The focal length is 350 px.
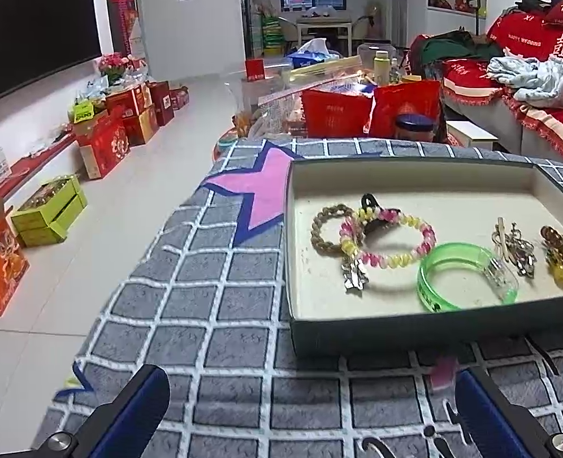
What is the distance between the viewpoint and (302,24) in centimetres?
516.2

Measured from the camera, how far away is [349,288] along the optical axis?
0.238 metres

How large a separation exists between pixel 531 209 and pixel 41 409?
1166mm

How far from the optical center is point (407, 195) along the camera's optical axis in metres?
0.335

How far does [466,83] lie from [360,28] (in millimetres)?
4166

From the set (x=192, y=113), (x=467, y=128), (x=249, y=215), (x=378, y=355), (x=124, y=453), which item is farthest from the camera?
(x=192, y=113)

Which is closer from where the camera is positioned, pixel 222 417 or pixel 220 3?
pixel 222 417

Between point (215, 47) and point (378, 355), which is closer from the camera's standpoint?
point (378, 355)

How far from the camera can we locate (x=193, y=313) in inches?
9.22

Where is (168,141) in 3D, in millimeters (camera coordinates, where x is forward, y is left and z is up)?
(2353, 806, 632)

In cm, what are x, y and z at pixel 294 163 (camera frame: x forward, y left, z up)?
(34.7, -1.2, 6.6)

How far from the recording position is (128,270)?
1.196 metres

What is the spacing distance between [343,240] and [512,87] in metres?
1.664

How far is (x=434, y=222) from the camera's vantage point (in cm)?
29.5

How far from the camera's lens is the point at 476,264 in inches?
9.34

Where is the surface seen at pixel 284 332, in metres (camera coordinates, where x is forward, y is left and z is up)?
(0.213, -0.001, -0.065)

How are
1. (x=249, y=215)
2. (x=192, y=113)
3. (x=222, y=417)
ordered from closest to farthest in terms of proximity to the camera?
(x=222, y=417) < (x=249, y=215) < (x=192, y=113)

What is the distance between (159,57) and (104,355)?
483.2 cm

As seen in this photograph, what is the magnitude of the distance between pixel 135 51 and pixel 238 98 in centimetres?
307.8

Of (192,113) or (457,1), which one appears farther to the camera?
(457,1)

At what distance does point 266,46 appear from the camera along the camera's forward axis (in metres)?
5.420

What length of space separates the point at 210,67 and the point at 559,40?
13.169 ft

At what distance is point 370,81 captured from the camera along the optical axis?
3.324 feet
